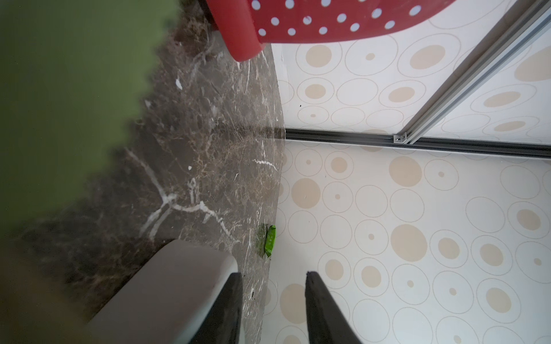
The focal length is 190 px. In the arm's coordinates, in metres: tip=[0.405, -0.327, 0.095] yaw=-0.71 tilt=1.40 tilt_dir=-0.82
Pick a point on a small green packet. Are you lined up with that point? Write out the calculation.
Small green packet: pixel (270, 237)
Going straight down, the gripper lands at: (131, 255)
Gap right in the image ≈ 0.263 m
Gap up in the image ≈ -0.297 m, ignoring height (the point only appears above the landing spot because of the viewpoint)
Image right, in the arm's axes = (cos(yaw), sin(yaw)) = (cos(-0.71), sin(-0.71)) = (0.758, -0.652)
Image up, in the arm's axes = (-sin(yaw), cos(yaw)) = (0.652, 0.758)
Move = gap right * image right + gap up * image up = 0.263 * (0.758, -0.652) + (-0.297) * (0.652, 0.758) = (0.006, -0.397) m
New position = tip + move = (0.405, -0.327) + (0.006, -0.397) = (0.411, -0.724) m
Length of the move = sqrt(0.006^2 + (-0.397)^2) = 0.397 m
Lined up (within 0.02 m)? 0.397 >= 0.02, so no
